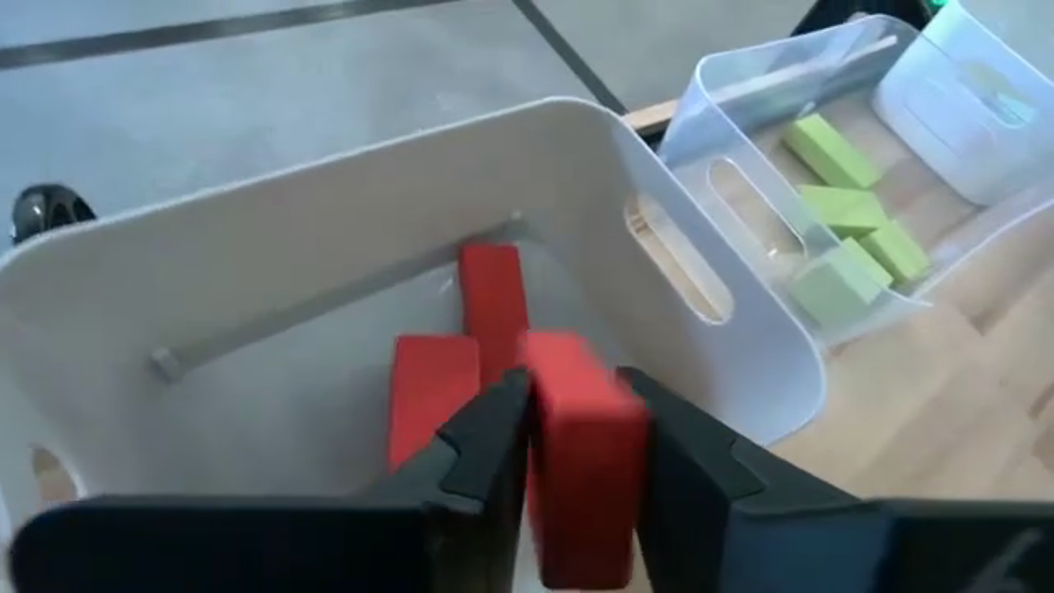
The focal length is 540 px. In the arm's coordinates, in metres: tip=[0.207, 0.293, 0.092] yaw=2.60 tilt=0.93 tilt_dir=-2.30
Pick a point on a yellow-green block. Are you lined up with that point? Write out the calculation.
Yellow-green block: at (820, 147)
Going straight down, the gripper lands at: (579, 394)
Offset right in the image ≈ 0.198 m
Offset up in the image ≈ 0.218 m
Image right, in the arm's axes = (cos(yaw), sin(yaw)) = (cos(2.60), sin(2.60)) = (-0.857, 0.516)
Image up, in the arm's axes = (-sin(yaw), cos(yaw)) = (-0.516, -0.857)
Move = offset right × image right + offset up × image up = 0.198 × (-0.857, 0.516) + 0.218 × (-0.516, -0.857) = (-0.282, -0.085) m
New position = tip + move = (0.207, 0.293) + (-0.282, -0.085) = (-0.075, 0.208) m
Length of the move = √((-0.282)² + (-0.085)²) = 0.295 m
Lined up (within 0.02 m)? 0.295 ≥ 0.02, so no
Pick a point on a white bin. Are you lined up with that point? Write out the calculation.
White bin: at (269, 277)
Going straight down, the gripper lands at: (579, 394)
Offset right in the image ≈ -0.084 m
Offset up in the image ≈ 0.059 m
Image right, in the arm's axes = (cos(yaw), sin(yaw)) = (cos(2.60), sin(2.60)) = (-0.857, 0.516)
Image up, in the arm's axes = (-sin(yaw), cos(yaw)) = (-0.516, -0.857)
Move = offset right × image right + offset up × image up = -0.084 × (-0.857, 0.516) + 0.059 × (-0.516, -0.857) = (0.042, -0.094) m
New position = tip + move = (0.207, 0.293) + (0.042, -0.094) = (0.249, 0.199) m
Length of the move = √(0.042² + (-0.094)²) = 0.103 m
Lined up (within 0.02 m)? 0.103 ≥ 0.02, so no
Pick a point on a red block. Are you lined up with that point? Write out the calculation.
Red block: at (590, 452)
Going straight down, the gripper lands at: (579, 394)
Offset right in the image ≈ -0.006 m (measured in the arm's xy plane; from this camera angle, the point appears right of the landing spot)
Offset up in the image ≈ -0.017 m
Image right, in the arm's axes = (cos(yaw), sin(yaw)) = (cos(2.60), sin(2.60)) = (-0.857, 0.516)
Image up, in the arm's axes = (-sin(yaw), cos(yaw)) = (-0.516, -0.857)
Move = offset right × image right + offset up × image up = -0.006 × (-0.857, 0.516) + (-0.017) × (-0.516, -0.857) = (0.014, 0.011) m
New position = tip + move = (0.207, 0.293) + (0.014, 0.011) = (0.221, 0.304) m
Length of the move = √(0.014² + 0.011²) = 0.018 m
Lined up (within 0.02 m)? 0.018 < 0.02, so yes
